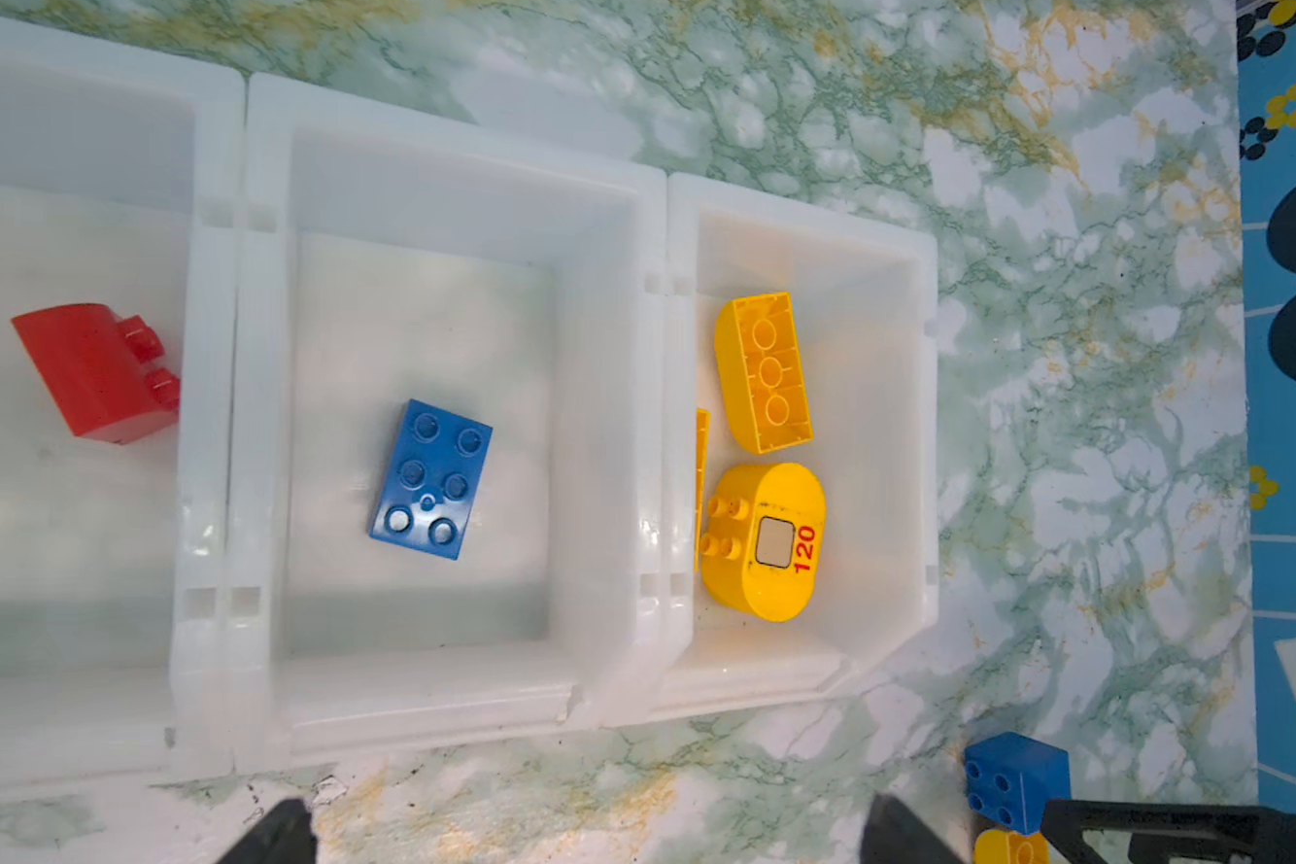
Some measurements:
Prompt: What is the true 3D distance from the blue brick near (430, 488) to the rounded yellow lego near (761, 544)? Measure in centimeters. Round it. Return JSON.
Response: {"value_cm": 14}

